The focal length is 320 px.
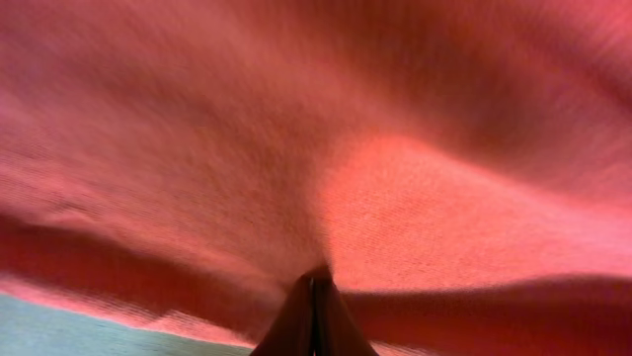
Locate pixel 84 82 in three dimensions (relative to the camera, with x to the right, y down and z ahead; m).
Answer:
(-0.045, -0.019, 0.063)

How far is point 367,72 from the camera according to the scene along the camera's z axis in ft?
0.193

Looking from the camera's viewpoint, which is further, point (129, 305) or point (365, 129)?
point (129, 305)

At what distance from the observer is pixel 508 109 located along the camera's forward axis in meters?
0.061

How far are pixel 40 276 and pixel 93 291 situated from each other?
0.014 meters

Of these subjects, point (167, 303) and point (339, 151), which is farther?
point (167, 303)

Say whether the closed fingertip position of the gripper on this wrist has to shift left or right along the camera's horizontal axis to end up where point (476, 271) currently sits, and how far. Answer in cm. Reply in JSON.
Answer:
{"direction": "right", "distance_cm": 4.4}

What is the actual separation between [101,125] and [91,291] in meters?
0.056

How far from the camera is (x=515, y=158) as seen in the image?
67mm

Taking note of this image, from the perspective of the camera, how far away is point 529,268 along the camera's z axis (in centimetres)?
8.3

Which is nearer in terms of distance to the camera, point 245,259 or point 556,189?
point 556,189

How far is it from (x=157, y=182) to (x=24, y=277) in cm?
5.5

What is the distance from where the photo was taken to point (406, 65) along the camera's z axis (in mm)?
57

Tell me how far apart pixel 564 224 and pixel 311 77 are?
69mm

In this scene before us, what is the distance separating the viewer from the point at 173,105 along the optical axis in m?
0.065

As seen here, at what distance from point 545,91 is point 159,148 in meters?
0.079

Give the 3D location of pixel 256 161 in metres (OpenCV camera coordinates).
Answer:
(-0.013, -0.003, 0.073)

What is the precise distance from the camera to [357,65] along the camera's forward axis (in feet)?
0.191

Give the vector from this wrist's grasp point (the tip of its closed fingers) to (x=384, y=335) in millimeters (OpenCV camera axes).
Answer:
(23, 15, 5)

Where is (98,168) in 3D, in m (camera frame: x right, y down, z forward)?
(-0.052, -0.002, 0.077)

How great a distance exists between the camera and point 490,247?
8.1cm

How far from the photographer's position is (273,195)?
78 millimetres

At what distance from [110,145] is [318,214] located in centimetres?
5.1

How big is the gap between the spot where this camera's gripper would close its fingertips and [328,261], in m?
0.014
